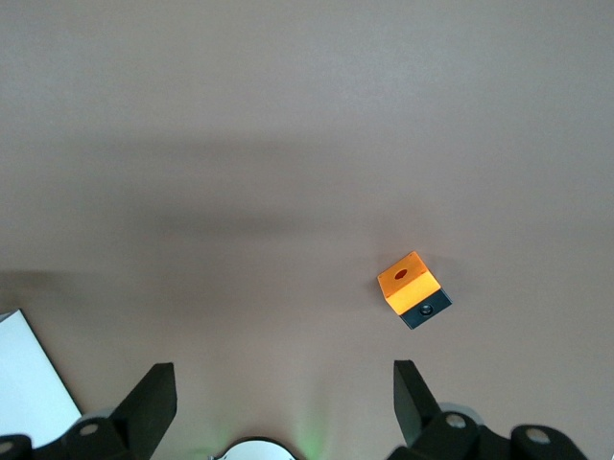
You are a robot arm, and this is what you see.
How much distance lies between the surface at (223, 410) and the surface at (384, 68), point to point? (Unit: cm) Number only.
62.7
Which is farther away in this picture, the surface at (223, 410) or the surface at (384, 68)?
surface at (223, 410)
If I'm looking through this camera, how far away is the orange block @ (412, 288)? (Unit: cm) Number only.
50.8
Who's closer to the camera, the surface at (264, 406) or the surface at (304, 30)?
surface at (304, 30)
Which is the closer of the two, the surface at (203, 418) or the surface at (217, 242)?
surface at (217, 242)
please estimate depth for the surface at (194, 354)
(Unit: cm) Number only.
63.3
